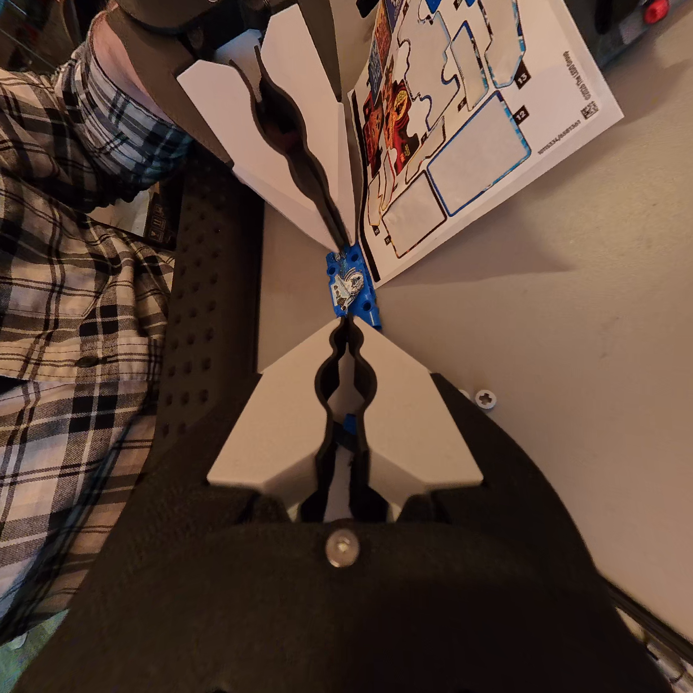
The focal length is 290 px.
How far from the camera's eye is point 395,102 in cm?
14.4

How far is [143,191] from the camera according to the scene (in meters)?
1.67

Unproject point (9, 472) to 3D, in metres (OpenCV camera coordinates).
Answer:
(-0.204, 0.076, 0.176)

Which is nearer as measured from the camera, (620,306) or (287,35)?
(620,306)

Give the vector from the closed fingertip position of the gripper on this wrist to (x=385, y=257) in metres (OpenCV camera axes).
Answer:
(0.021, -0.033, 0.006)

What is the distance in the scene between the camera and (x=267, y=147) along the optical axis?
141 millimetres

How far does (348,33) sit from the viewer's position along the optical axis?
8.55 inches

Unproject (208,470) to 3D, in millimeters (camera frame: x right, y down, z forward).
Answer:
(-31, 28, 65)

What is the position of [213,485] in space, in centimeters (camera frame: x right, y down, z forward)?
(-2.9, 3.0, 6.3)

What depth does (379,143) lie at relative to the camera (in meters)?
0.16

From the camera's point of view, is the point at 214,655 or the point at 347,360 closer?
the point at 214,655

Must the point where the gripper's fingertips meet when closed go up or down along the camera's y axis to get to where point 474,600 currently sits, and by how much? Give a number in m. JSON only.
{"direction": "down", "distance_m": 0.053}

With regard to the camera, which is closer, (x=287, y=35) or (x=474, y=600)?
(x=474, y=600)

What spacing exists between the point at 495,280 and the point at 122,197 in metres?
0.45

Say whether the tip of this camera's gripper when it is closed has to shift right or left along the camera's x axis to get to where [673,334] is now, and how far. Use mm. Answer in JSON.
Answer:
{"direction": "right", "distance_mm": 107}

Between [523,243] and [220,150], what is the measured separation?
14.6 cm

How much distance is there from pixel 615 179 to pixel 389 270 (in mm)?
95

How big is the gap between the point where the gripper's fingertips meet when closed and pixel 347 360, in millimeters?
26

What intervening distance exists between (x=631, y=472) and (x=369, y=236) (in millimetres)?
150

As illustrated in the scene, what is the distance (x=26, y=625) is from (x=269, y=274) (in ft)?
1.09

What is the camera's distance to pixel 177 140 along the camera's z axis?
27.4 centimetres

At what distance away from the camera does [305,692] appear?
0.04 metres

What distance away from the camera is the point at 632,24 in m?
0.10

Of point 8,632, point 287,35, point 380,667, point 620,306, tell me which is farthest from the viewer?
point 8,632

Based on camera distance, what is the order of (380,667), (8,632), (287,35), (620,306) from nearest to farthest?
(380,667)
(620,306)
(287,35)
(8,632)

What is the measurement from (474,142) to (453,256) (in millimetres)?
46

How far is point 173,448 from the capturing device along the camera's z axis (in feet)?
0.23
